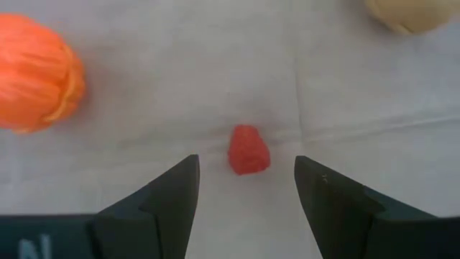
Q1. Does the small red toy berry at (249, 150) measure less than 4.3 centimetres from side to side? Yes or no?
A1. Yes

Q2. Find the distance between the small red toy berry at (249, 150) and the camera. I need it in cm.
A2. 12.3 centimetres

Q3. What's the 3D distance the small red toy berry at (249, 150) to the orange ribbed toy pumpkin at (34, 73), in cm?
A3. 10.0 centimetres

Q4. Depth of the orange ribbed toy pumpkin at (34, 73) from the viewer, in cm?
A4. 9.4 centimetres

